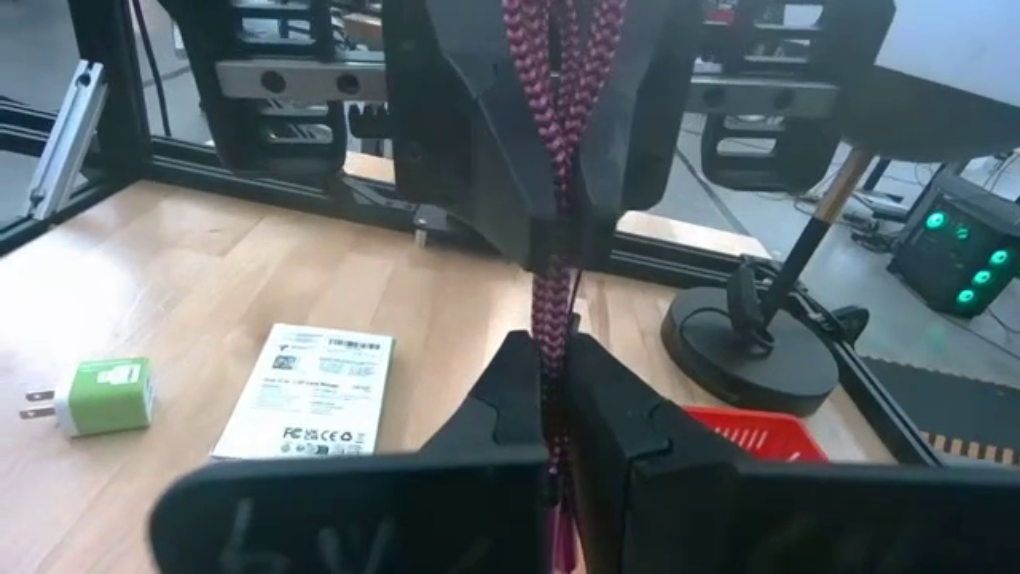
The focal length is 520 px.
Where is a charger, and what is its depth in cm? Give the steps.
Position in the image: (101, 399)
Edges: (81, 363), (89, 434)
Apparent size = sqrt((89 - 81)^2 + (434 - 363)^2) = 71 px
Actual size ≈ 3.9 cm
Depth = focal length * actual size / apparent size = 520 * 3.9 / 71 = 28.6 cm
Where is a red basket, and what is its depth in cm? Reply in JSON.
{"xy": [770, 436], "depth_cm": 33.6}
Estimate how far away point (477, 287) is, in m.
0.489
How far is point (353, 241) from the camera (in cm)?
51.1
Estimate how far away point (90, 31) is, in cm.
45.1
